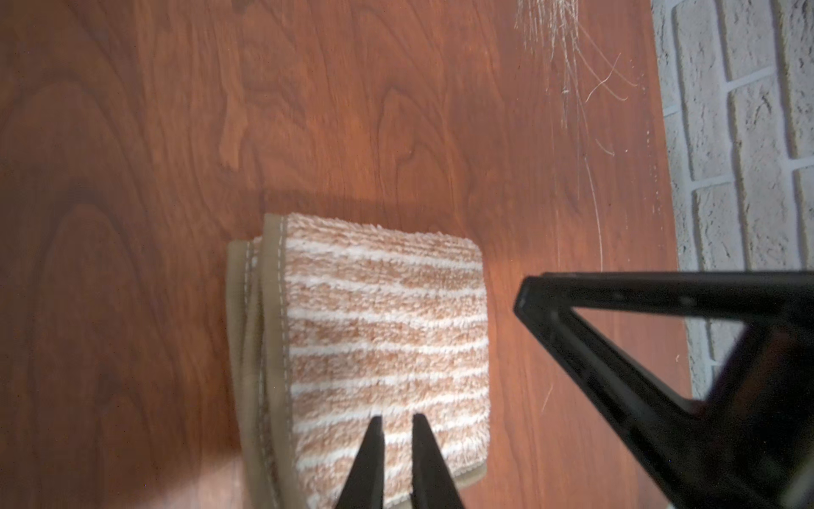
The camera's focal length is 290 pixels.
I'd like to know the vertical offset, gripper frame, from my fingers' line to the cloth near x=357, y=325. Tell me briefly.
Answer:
Approximately 1.2 centimetres up.
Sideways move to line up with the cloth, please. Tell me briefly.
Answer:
1.8 centimetres left to line up with the cloth.
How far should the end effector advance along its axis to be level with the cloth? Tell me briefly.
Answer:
3.1 centimetres in the pointing direction.
